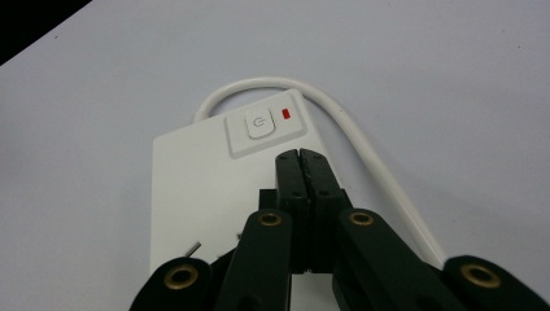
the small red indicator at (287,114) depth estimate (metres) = 0.14
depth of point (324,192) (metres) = 0.08
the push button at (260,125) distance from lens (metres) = 0.14
